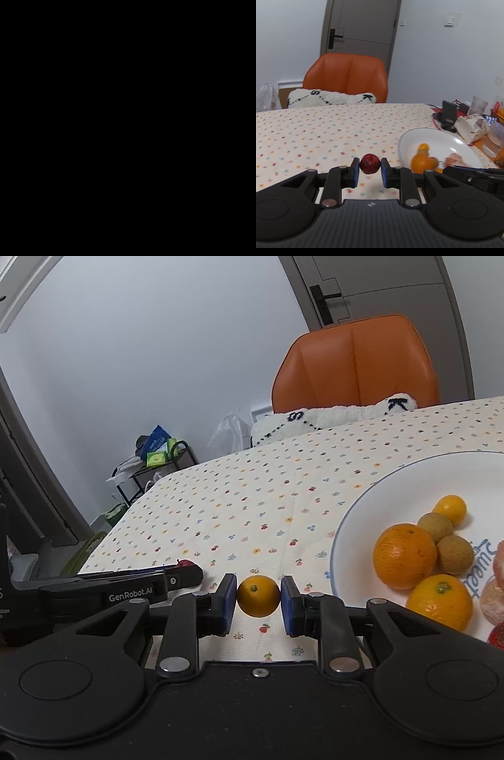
spatial distance the surface at column 283, row 120 to the dotted tablecloth at column 296, row 133 - 8 cm.
camera depth of the surface at column 417, row 91 - 137 cm.
farther object (the red apple at column 370, row 163 | the dotted tablecloth at column 296, row 133) - The dotted tablecloth.
the surface at column 333, row 41/the surface at column 465, row 52 farther from lens - The surface at column 333, row 41.
which nearer the surface at column 437, row 123 vs the surface at column 282, row 58 - The surface at column 437, row 123.
dist the red apple at column 370, row 163 to the surface at column 465, row 52 - 109 cm.
